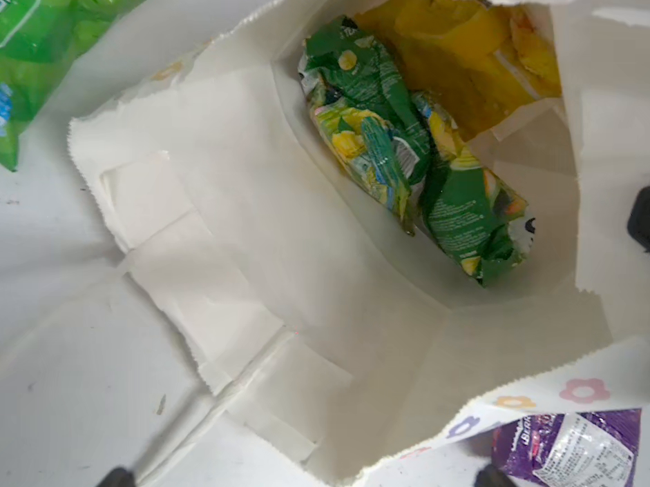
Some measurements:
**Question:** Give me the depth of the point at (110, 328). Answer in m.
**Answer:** 0.20 metres

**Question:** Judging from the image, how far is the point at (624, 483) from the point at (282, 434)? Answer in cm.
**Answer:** 25 centimetres

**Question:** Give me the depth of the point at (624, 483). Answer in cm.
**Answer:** 33 centimetres

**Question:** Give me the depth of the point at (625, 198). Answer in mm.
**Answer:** 150 millimetres

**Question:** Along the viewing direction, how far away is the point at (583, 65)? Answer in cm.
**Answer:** 13 centimetres

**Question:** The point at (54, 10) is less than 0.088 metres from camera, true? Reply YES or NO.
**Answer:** NO

